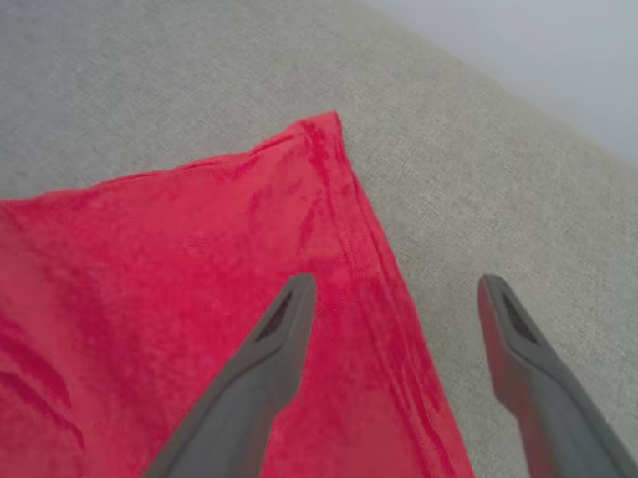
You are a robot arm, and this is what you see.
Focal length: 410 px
What's the range from the camera to pixel 425,211?
=> 24.5 centimetres
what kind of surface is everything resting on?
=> It's a plain grey surface with a fine speckled texture.
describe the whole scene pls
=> A piece of bright red fabric lies on a speckled grey surface, with one corner pointing toward the top and a seam or hem along its right edge. It's wrinkled at the lower left and runs out of frame at the left and bottom. Two dark grey, blurry gripper fingers reach in from the bottom, one over the fabric and the other to its right.
Give me the depth of the point at pixel 66,291.
=> 20.8 centimetres
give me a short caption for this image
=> Red cloth beneath gripper fingers
